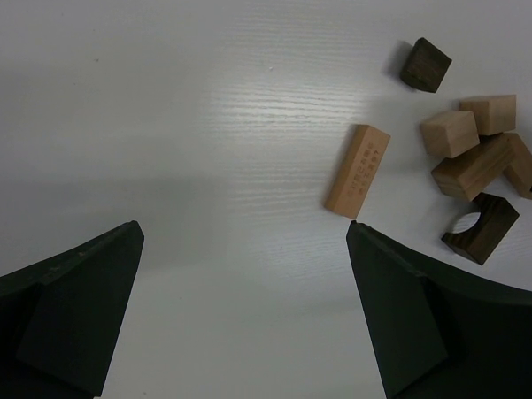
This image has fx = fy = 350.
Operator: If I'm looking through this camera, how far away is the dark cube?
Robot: 27.1 centimeters
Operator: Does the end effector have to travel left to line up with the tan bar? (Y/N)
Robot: N
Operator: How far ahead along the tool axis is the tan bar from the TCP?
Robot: 10.7 centimeters
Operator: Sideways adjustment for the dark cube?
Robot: right 14.1 centimeters
